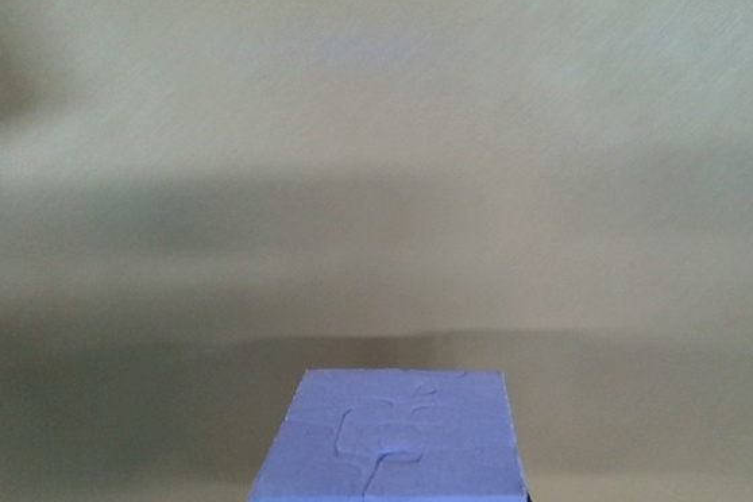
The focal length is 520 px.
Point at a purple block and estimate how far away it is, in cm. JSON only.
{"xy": [387, 498], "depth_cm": 10.9}
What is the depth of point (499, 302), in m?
0.217
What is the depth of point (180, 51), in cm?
19.1
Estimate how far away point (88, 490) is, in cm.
24.7
